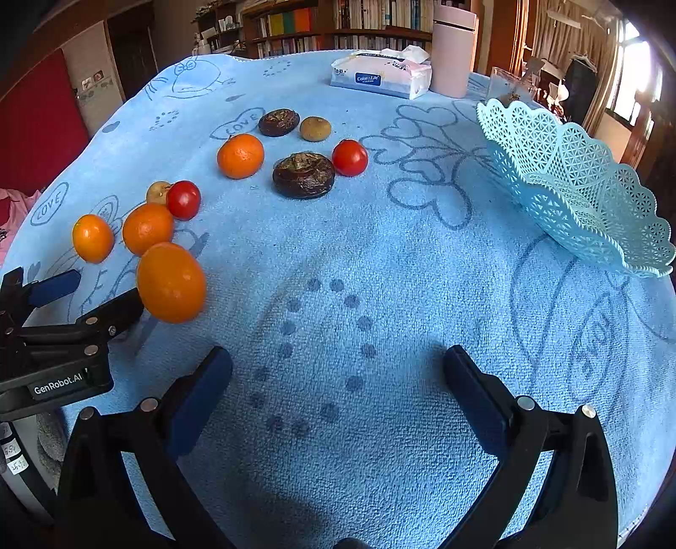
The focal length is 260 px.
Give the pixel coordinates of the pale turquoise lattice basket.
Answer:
(571,181)

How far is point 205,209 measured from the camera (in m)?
0.170

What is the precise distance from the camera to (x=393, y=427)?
0.291 ft

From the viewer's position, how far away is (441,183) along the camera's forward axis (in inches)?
6.89

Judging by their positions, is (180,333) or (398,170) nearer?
(180,333)

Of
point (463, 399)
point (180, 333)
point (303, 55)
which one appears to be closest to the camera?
point (463, 399)

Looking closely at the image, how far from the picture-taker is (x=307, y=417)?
3.61 inches

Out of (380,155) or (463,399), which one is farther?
(380,155)

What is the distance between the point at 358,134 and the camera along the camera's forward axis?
21.9 centimetres

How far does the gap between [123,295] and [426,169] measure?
0.229 m

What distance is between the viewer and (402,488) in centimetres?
7.3

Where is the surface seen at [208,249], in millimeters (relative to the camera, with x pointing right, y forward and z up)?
(-79, 148, 17)

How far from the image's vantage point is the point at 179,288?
0.332 feet

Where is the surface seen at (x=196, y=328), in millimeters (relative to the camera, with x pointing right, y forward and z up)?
(-70, 117, -26)

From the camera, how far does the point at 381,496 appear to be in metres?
0.073

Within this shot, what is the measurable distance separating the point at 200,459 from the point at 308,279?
0.103 m

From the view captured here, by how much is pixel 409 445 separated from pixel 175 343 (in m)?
0.119

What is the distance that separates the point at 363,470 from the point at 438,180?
0.620ft
